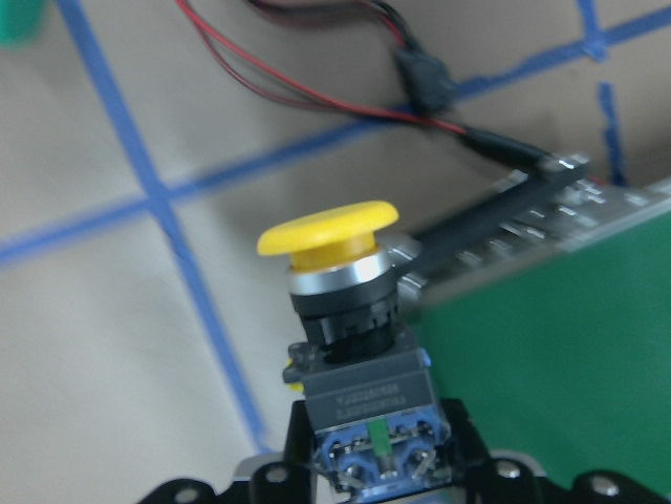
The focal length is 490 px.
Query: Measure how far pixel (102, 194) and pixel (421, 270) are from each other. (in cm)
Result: 16.1
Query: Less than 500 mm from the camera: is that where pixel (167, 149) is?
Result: yes
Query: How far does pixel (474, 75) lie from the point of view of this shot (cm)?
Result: 25.3
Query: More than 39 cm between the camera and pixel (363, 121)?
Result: no
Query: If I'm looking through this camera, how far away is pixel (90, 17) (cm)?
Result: 22.2
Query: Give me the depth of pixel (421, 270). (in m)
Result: 0.201
